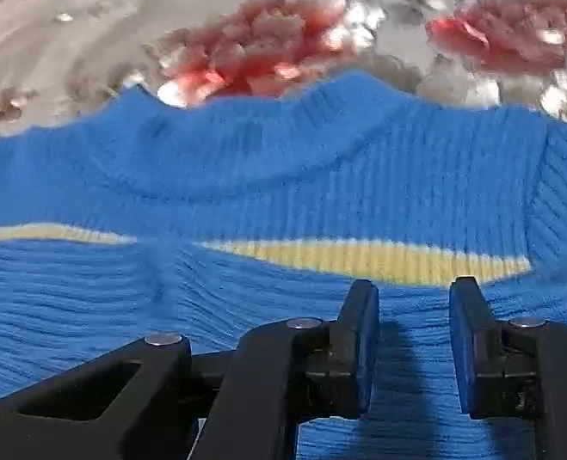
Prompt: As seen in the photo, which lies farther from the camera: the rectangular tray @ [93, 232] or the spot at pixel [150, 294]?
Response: no rectangular tray in this image

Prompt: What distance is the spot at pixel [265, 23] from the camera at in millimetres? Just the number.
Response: 336

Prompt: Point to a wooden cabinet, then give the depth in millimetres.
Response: not in the image

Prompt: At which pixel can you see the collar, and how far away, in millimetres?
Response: [274, 131], 257 mm

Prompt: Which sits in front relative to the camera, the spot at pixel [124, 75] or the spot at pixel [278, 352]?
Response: spot at pixel [278, 352]

